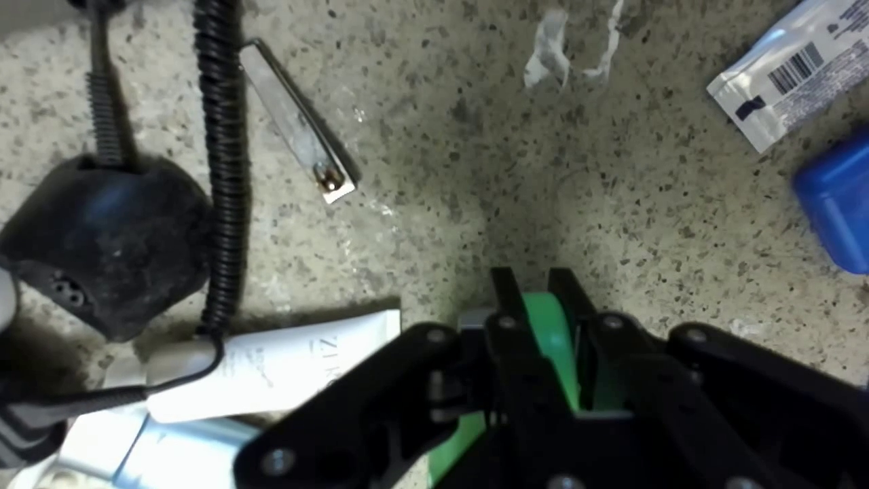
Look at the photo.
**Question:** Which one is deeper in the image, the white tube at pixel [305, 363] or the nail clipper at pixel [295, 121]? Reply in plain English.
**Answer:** Comparing how far the nail clipper at pixel [295, 121] and the white tube at pixel [305, 363] are from the camera, the farther is the white tube.

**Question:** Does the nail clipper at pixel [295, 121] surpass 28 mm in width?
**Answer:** no

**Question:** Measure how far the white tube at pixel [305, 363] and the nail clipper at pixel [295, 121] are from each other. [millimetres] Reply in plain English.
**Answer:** The 3D distance between the white tube at pixel [305, 363] and the nail clipper at pixel [295, 121] comes to 91 mm.

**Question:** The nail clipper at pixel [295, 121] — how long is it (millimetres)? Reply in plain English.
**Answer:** Judging from the image, the nail clipper at pixel [295, 121] is about 57 mm long.

